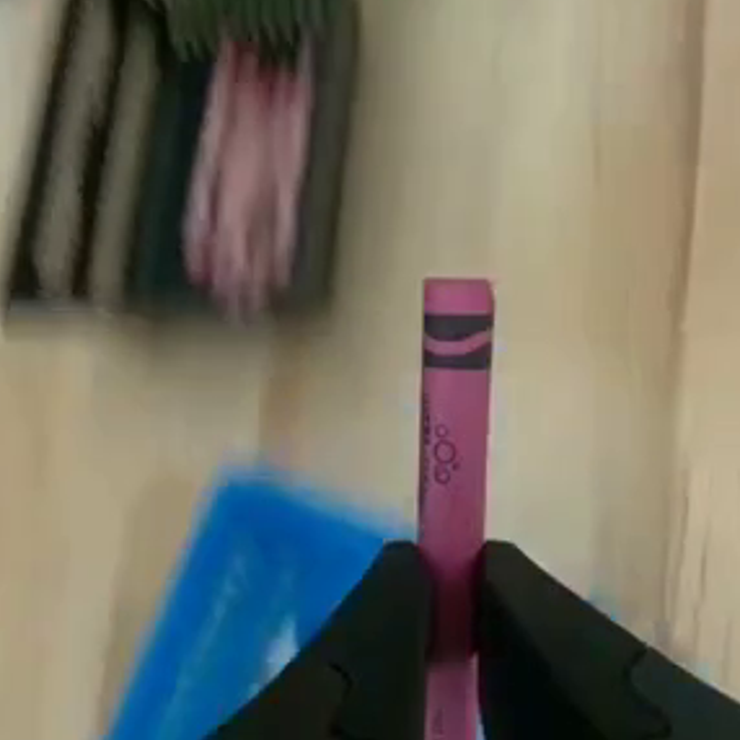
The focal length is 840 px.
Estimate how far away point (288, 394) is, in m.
0.296
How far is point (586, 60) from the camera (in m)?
0.289
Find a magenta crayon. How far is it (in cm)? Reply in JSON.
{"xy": [454, 296], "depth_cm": 9.4}
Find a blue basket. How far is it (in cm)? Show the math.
Pixel: (283, 552)
Edge pixels: (111, 727), (323, 498)
Size in the image = sqrt((323 - 111)^2 + (727 - 498)^2) = 312 px
Physical size ≈ 8.5 cm
Distance from the camera = focal length * physical size / size in the image = 840 * 8.5 / 312 = 22.9 cm
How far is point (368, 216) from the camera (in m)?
0.302
